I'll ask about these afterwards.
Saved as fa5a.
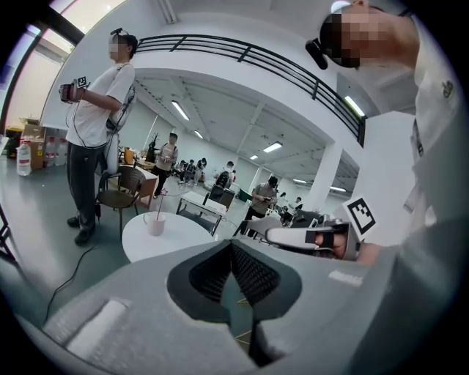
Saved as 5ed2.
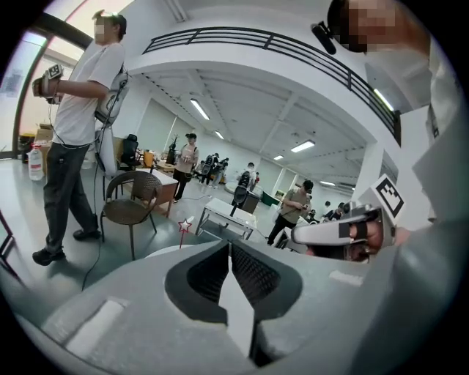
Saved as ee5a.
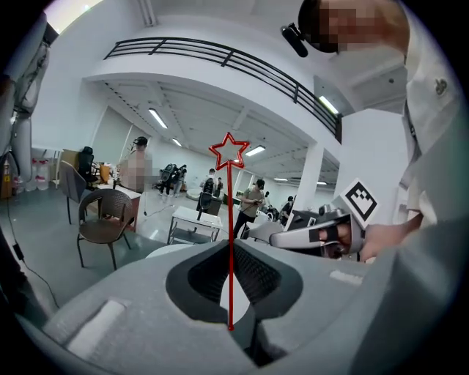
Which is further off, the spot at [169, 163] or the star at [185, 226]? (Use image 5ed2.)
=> The spot at [169, 163]
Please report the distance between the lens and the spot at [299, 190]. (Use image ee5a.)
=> 1.94 meters
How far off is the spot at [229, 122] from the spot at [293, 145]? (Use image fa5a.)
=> 2.22 meters
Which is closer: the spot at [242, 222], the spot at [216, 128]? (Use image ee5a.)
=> The spot at [242, 222]
